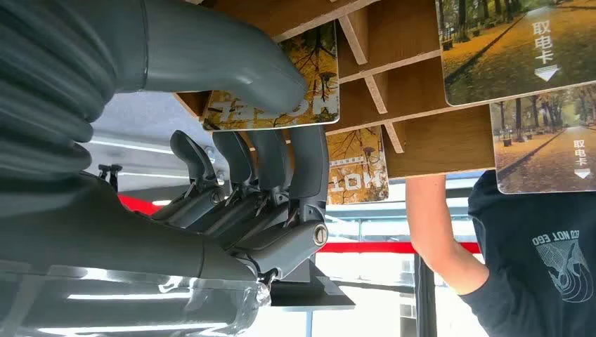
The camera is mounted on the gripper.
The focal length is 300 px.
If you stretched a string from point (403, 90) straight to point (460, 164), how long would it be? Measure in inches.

About 2 inches, straight-line.

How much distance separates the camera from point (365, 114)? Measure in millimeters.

Estimated at 141 millimeters.

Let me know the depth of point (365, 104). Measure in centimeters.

14 centimeters or so.

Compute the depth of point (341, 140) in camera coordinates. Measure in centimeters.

It's 16 centimeters away.

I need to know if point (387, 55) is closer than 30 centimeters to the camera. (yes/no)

Yes

